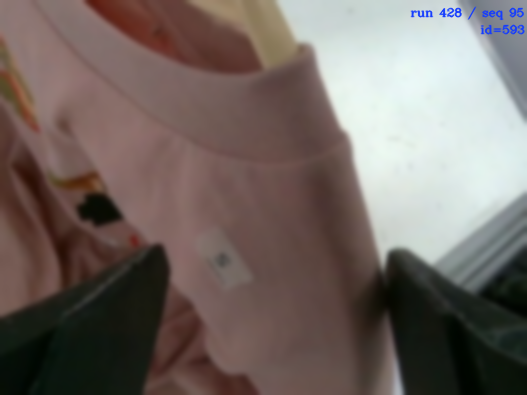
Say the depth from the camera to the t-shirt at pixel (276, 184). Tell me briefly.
The t-shirt at pixel (276, 184) is at a depth of 12.5cm.

